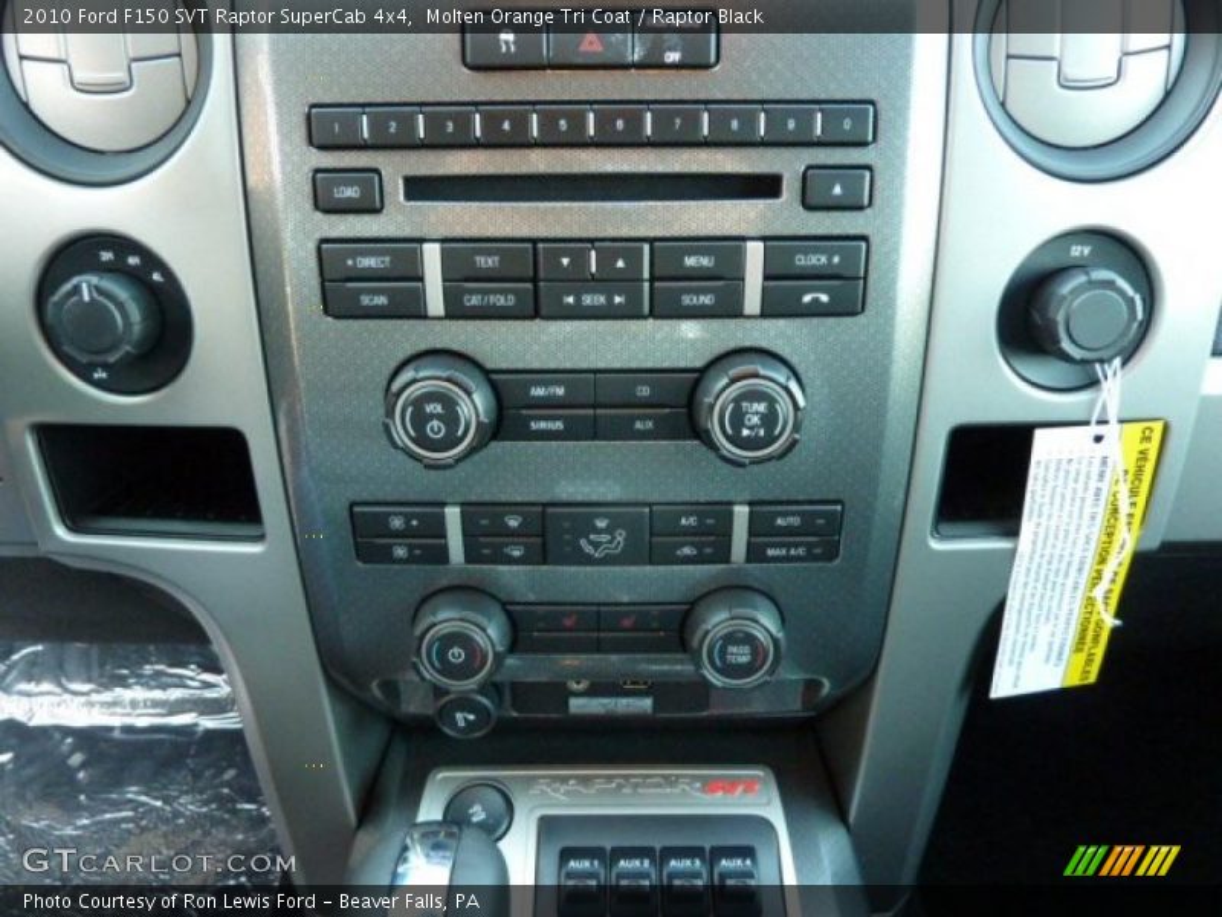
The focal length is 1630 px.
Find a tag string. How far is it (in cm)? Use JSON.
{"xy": [1121, 474], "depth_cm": 55.8}
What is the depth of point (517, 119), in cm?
51.4
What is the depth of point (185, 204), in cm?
52.9
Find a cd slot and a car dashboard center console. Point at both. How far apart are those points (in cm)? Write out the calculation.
Cd slot: at (593, 188), depth: about 52.4 cm
Car dashboard center console: at (593, 358), depth: about 53.7 cm
Gap in the image plane: about 5.4 cm
Depth gap = 53.7 - 52.4 = 1.3 cm
Total distance = sqrt(gap in the image plane^2 + depth gap^2) = sqrt(5.4^2 + 1.3^2) = 5.6 cm
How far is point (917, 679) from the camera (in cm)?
60.0
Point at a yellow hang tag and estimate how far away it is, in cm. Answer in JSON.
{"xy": [1073, 552], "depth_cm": 56.6}
